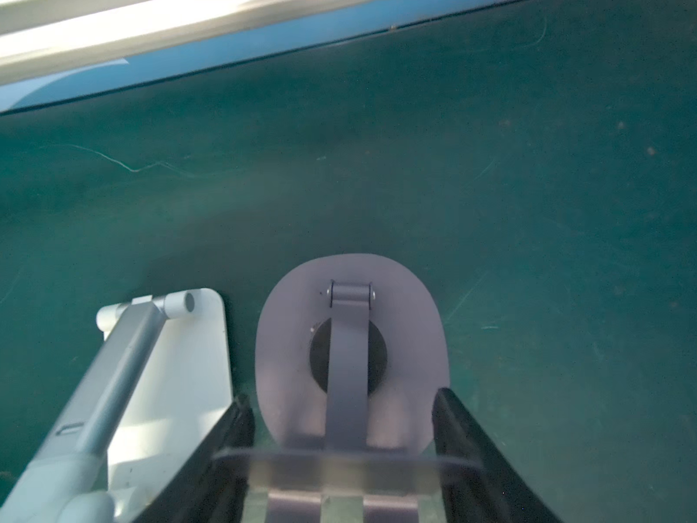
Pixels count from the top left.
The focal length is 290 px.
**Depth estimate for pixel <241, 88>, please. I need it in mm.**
178mm

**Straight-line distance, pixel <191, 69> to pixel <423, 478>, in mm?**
230mm

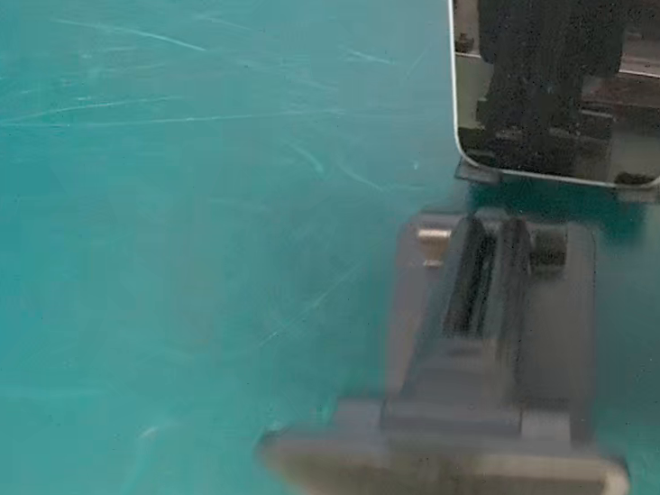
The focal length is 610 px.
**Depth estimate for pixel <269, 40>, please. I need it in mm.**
261mm

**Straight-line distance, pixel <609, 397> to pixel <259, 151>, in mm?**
154mm

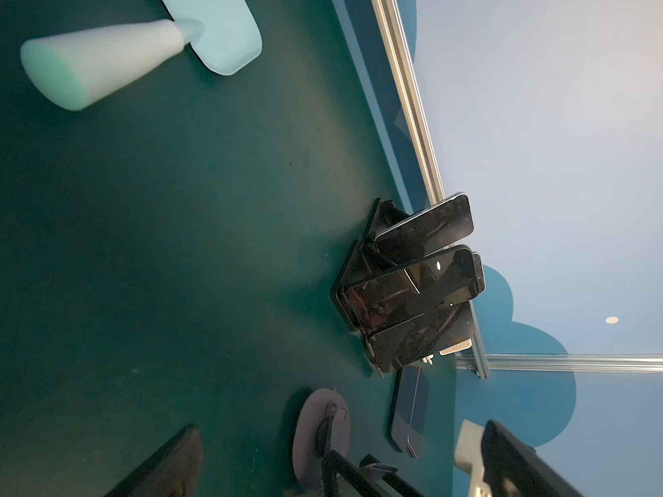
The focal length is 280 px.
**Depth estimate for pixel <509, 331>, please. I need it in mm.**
816mm

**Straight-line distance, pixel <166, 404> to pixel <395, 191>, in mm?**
526mm

